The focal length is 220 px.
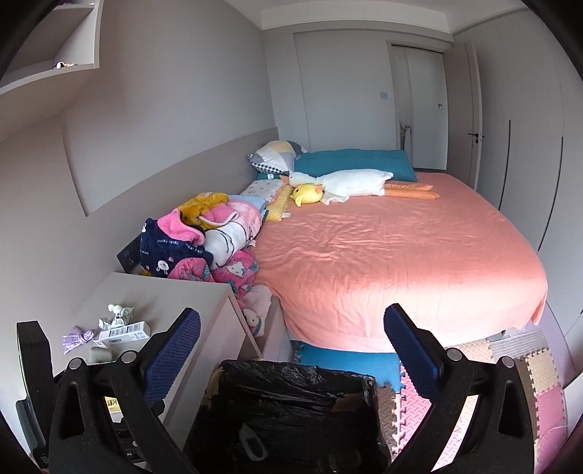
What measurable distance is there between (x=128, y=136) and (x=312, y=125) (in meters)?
2.398

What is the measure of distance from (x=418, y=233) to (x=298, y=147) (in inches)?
58.21

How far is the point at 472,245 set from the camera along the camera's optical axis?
860 mm

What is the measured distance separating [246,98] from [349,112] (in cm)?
137.4

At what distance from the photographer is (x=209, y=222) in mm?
864

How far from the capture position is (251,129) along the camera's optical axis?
1840 mm

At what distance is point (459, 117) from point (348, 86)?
1458 millimetres

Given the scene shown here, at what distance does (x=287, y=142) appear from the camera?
1943 millimetres

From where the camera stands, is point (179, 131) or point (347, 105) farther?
point (347, 105)

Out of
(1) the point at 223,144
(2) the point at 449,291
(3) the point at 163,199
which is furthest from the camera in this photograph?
(1) the point at 223,144

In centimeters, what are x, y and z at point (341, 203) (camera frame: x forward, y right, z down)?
(143.4, 33.0, -27.6)

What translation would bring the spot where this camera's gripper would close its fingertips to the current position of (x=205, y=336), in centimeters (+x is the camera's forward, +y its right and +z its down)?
(24.7, -16.5, 13.6)

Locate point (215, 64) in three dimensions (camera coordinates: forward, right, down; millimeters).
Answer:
(1121, -538, -1266)

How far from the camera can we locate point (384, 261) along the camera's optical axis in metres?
0.908

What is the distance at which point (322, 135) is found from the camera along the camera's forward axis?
260.4 centimetres

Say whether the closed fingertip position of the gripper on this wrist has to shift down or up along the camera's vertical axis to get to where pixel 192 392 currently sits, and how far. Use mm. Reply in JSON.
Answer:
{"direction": "down", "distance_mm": 228}

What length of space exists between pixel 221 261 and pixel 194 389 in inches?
21.75

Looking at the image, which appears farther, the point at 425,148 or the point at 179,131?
the point at 425,148

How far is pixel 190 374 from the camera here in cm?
31.4

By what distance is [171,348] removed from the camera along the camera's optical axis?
82 millimetres

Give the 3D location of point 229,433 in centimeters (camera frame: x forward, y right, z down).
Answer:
(37.0, -14.6, 43.9)

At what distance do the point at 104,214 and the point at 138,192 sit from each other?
19.0 centimetres

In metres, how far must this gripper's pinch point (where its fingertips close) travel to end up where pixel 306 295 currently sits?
0.747

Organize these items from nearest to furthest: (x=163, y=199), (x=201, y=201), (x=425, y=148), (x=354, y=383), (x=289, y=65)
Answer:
(x=354, y=383), (x=163, y=199), (x=201, y=201), (x=289, y=65), (x=425, y=148)

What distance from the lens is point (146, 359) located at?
2.63 inches

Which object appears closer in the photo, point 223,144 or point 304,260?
point 304,260

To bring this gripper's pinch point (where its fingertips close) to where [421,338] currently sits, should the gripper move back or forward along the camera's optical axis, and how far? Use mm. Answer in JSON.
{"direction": "back", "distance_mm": 51}
